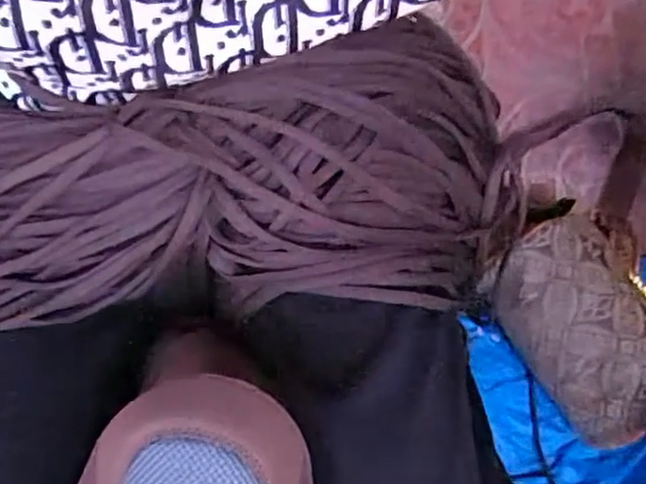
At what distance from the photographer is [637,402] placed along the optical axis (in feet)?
2.043

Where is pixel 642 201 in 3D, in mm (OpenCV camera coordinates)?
(361, -45, 783)

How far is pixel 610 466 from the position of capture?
67.3cm

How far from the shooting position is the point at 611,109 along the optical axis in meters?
0.828

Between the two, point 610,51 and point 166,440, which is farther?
point 610,51

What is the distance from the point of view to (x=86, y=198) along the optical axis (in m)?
0.303

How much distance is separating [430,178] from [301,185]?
2.86 inches

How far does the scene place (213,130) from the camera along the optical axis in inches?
11.96

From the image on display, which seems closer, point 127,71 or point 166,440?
point 166,440

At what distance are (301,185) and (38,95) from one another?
142mm

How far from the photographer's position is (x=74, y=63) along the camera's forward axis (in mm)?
270

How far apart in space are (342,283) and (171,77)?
0.128 meters

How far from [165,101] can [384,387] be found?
0.570ft

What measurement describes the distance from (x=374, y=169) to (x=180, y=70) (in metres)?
0.101

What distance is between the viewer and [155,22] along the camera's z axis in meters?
0.255

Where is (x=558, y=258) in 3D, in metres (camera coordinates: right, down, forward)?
(0.225, 0.016, 0.653)

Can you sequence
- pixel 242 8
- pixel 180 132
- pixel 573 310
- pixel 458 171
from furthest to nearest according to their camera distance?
pixel 573 310
pixel 458 171
pixel 180 132
pixel 242 8

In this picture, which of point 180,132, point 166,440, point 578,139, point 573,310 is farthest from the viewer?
point 578,139

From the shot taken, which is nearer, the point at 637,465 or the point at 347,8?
the point at 347,8

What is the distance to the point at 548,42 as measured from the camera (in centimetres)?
85.8

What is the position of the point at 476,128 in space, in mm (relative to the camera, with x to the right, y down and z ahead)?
(79, -59, 350)

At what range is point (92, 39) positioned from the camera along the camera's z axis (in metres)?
0.257

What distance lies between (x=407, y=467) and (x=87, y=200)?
0.198m
